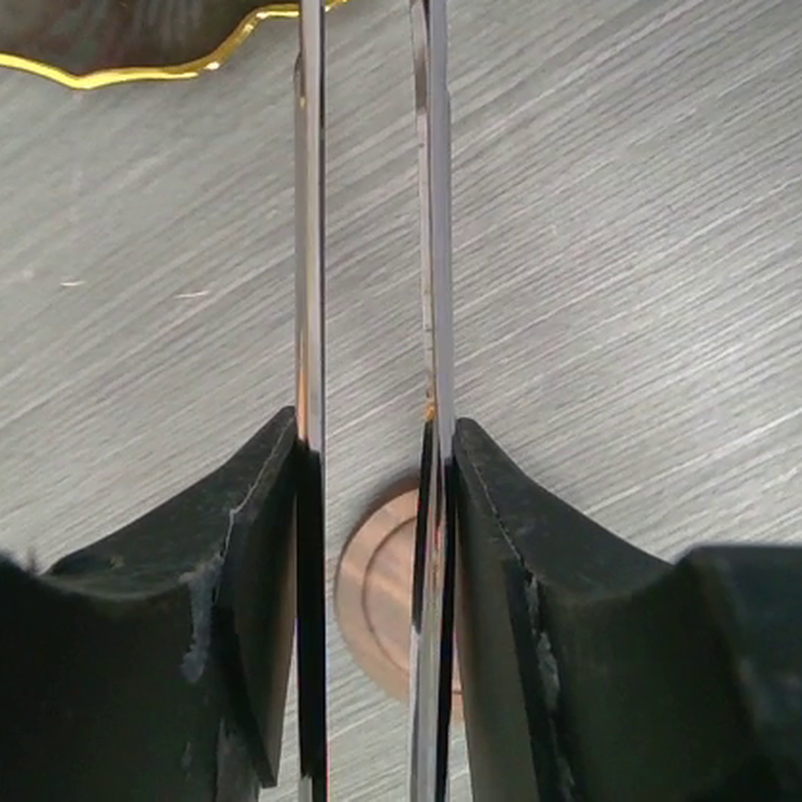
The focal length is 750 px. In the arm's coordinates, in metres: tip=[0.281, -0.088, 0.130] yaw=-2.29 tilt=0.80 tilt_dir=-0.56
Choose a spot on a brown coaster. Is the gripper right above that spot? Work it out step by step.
Brown coaster: pixel (376, 561)
Where the gripper would land: (434, 364)
Gap right in the picture: about -0.018 m
Gap up in the picture: about -0.069 m
Picture right, in the arm's axes = (cos(yaw), sin(yaw)) = (cos(-2.29), sin(-2.29)) = (-0.659, -0.752)
Picture up, in the arm's axes = (-sin(yaw), cos(yaw)) = (0.752, -0.659)
Move = gap right * picture right + gap up * picture up = -0.018 * (-0.659, -0.752) + (-0.069) * (0.752, -0.659) = (-0.040, 0.059) m
Target = tip + move = (0.281, -0.088) + (-0.040, 0.059) = (0.241, -0.029) m
Length of the move = sqrt((-0.040)^2 + 0.059^2) = 0.071 m
Lined up (within 0.02 m)? 0.071 >= 0.02, so no
